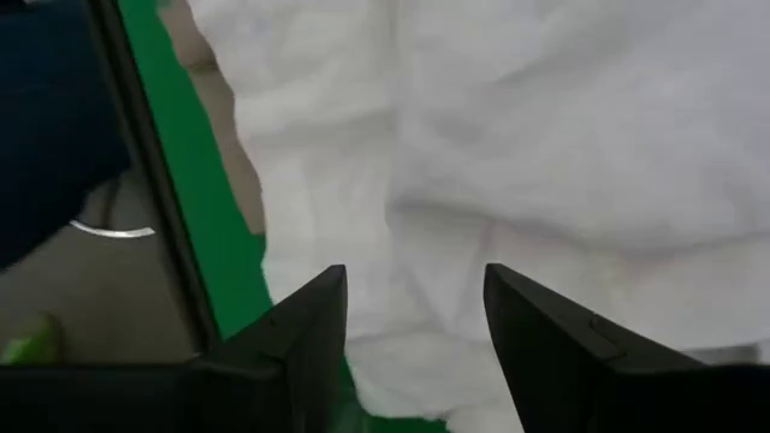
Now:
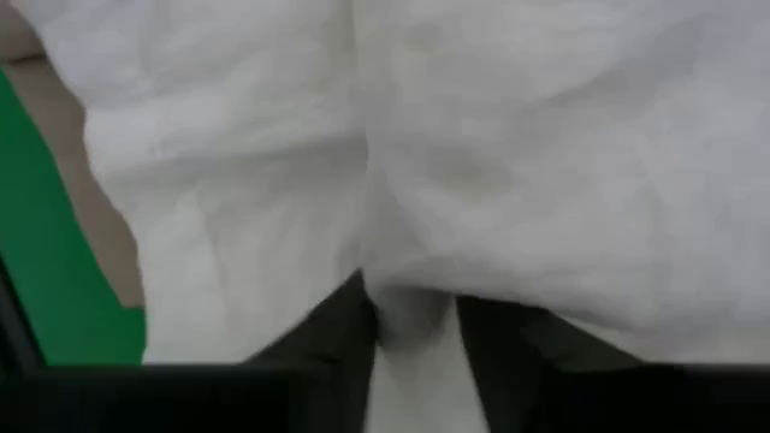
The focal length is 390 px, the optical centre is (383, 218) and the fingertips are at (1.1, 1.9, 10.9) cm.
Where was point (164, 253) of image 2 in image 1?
[278, 192]
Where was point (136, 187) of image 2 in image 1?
[263, 145]
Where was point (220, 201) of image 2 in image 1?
[312, 159]
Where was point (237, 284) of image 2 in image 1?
[322, 217]
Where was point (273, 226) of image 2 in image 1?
[346, 177]
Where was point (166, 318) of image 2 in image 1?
[278, 238]
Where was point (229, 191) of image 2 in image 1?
[317, 152]
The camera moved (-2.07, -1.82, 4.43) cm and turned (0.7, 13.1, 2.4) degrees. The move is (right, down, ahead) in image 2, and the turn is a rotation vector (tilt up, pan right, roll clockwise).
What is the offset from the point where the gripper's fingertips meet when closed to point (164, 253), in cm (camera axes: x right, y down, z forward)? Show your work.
Match in image 1: (278, 192)
Lens distortion: small
With the camera's turn undone = (278, 192) rotated by (-0.7, -13.1, -2.4) degrees = (173, 201)
Shift in y = 201 - 253 = -52 px
Pixels from centre = 201 - 218 = -17 px
Depth = (focal length * move down - pixels from centre * move ahead) / shift = (390 * (-1.82) - (-17) * 4.43) / (-52) = (-709.8 - (-75.31)) / (-52) = -634.49 / (-52) = 12.2 cm
Right of the camera = (x - centre x) * depth / focal length = (164 - 383) * 12.2 / 390 = -6.9 cm
Down from the camera = (y - centre y) * depth / focal length = (253 - 218) * 12.2 / 390 = 1.1 cm
From the fingertips = (right, down, depth) - fingertips = (-6.9, 1.1, 12.2) - (1.1, 1.9, 10.9) = (-8.0, -0.8, 1.3) cm
Between the fingers? no
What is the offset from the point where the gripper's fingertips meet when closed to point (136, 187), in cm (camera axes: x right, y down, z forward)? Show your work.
Match in image 1: (263, 145)
Lens distortion: small
With the camera's turn undone = (263, 145) rotated by (-0.7, -13.1, -2.4) degrees = (153, 150)
Shift in y = 150 - 187 = -37 px
Pixels from centre = 150 - 218 = -68 px
Depth = (focal length * move down - pixels from centre * move ahead) / shift = (390 * (-1.82) - (-68) * 4.43) / (-37) = (-709.8 - (-301.24)) / (-37) = -408.56 / (-37) = 11.0 cm
Right of the camera = (x - centre x) * depth / focal length = (136 - 383) * 11.0 / 390 = -7.0 cm
Down from the camera = (y - centre y) * depth / focal length = (187 - 218) * 11.0 / 390 = -0.9 cm
From the fingertips = (right, down, depth) - fingertips = (-7.0, -0.9, 11.0) - (1.1, 1.9, 10.9) = (-8.1, -2.8, 0.1) cm
Between the fingers? no
